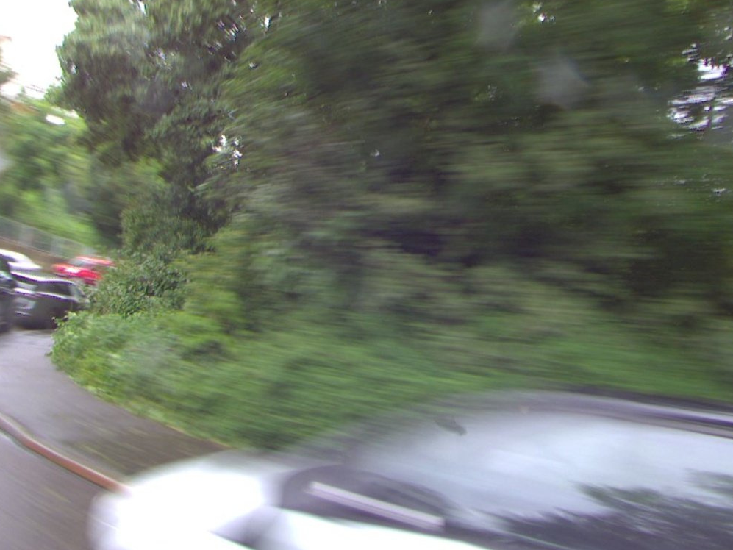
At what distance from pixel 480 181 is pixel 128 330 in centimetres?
779

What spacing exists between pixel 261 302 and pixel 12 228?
37.8 m

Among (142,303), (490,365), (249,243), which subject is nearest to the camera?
(490,365)

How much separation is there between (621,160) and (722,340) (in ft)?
5.68

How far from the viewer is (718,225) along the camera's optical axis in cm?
691

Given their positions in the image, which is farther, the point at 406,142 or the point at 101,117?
the point at 101,117

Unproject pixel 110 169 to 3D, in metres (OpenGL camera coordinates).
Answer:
(-7.80, 3.08, -21.63)

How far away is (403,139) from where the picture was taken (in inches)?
347

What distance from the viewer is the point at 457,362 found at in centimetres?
680

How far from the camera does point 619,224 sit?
7.55 meters

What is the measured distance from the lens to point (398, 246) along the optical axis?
861cm

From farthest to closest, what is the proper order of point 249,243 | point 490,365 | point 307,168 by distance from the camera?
point 249,243 → point 307,168 → point 490,365

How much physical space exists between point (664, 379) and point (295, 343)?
354cm

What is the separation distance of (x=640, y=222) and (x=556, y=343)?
1652 millimetres

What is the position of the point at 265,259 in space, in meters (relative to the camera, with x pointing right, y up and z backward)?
(-1.30, 0.19, -9.21)

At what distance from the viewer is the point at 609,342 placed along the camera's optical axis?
6.46 m

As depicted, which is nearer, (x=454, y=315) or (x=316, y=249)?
(x=454, y=315)

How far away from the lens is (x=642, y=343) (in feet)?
24.2

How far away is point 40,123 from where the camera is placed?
39947mm

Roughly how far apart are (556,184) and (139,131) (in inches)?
585

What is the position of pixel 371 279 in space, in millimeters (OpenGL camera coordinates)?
(40, -49, -7955)

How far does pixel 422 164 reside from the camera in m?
8.47

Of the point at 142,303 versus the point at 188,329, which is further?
the point at 142,303
